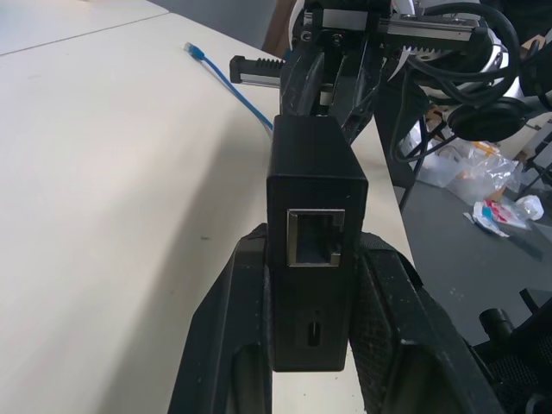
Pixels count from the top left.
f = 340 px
In the real world, how long is the small black box?

At full length, the small black box measures close to 7.1 centimetres.

What would you say the width of the small black box is?

The small black box measures 1.9 centimetres across.

What is the depth value of the small black box?

Measured from the camera, the small black box is 7.2 centimetres away.

